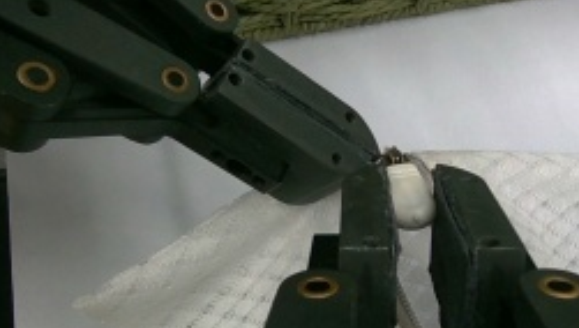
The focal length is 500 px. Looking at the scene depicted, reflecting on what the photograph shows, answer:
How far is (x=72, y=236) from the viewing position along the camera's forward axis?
175 millimetres

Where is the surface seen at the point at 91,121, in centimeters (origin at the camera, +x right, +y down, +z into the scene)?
(-3.4, -0.7, 9.5)

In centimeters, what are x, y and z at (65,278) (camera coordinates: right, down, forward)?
(-6.9, 3.6, 16.8)

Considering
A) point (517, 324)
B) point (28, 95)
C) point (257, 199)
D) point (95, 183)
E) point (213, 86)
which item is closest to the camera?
point (517, 324)

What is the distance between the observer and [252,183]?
0.398 ft

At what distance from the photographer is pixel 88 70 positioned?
0.301 feet

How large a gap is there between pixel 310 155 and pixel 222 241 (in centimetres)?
5.2

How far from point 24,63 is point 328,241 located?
2.17 inches

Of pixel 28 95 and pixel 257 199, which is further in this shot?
pixel 257 199

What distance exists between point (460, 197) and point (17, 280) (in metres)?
0.145

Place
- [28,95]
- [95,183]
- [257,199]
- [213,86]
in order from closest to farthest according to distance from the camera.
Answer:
[28,95] < [213,86] < [257,199] < [95,183]

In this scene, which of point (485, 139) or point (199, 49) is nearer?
point (199, 49)

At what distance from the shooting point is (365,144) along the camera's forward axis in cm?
11.6

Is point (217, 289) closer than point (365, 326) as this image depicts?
No

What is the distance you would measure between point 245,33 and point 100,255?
98mm

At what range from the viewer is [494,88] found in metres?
0.201

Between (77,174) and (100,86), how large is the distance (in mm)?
101

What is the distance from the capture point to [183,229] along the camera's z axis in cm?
17.4

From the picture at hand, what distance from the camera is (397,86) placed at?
20.2cm

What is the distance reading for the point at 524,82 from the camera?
20.2cm

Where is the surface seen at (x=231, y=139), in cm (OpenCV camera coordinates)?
(-1.2, -0.5, 11.2)

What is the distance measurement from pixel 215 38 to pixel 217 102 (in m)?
0.016

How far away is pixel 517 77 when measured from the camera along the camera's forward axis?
0.203 m
